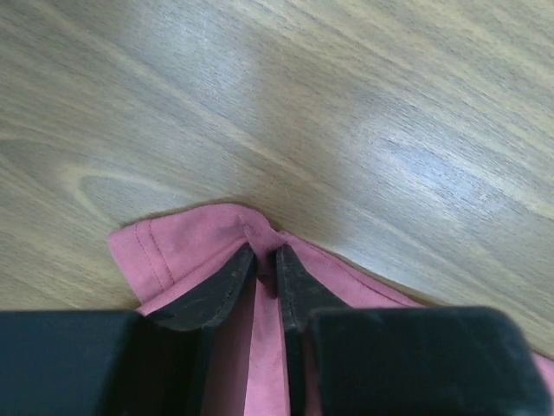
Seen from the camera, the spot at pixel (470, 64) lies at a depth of 12.0 centimeters.
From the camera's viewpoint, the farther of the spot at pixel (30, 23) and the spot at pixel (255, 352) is the spot at pixel (255, 352).
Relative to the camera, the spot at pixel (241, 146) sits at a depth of 13.4 centimeters.
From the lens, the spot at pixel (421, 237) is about 14.5 centimeters away.
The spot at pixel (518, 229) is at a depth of 14.2 centimeters.
